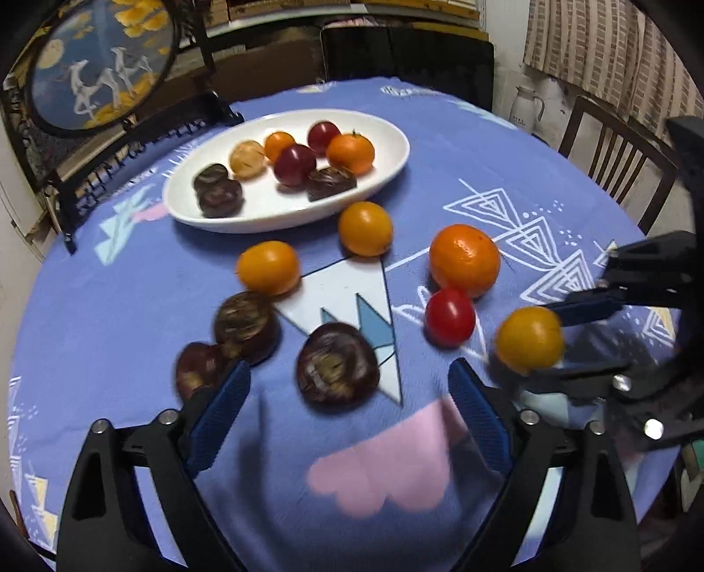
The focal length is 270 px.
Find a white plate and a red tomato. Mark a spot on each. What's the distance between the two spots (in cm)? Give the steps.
White plate: pixel (280, 215), depth ≈ 16.6 cm
Red tomato: pixel (451, 318), depth ≈ 13.2 cm
Difference across the image ≈ 11.5 cm
Depth difference = 16.6 − 13.2 = 3.4 cm
Distance = √(difference across the image² + depth difference²) = √(11.5² + 3.4²) = 12.0 cm
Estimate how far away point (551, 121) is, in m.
0.882
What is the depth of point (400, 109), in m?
0.373
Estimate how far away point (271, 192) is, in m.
0.238
